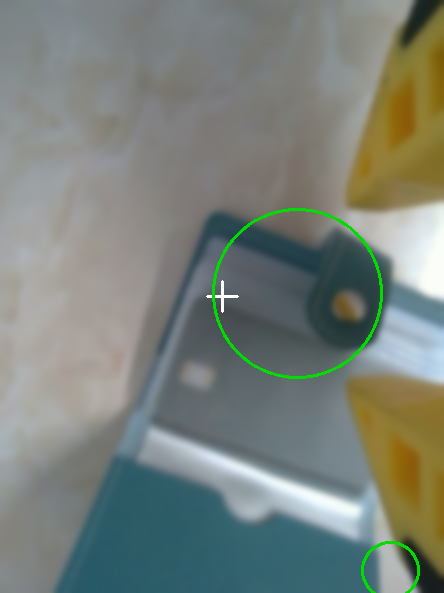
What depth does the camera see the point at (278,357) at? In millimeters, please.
133mm
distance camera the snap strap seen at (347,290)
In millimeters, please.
118mm
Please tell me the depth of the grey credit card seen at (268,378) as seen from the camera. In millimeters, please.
133mm
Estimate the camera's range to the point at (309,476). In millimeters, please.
138mm
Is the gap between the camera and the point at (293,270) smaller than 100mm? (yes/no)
no
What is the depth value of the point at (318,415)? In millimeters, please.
135mm
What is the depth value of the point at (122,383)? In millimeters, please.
145mm
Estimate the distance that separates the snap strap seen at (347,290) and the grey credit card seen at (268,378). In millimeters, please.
42mm
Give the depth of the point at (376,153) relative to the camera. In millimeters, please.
73mm
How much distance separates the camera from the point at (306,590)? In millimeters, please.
121mm
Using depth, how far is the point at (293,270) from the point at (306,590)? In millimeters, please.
106mm
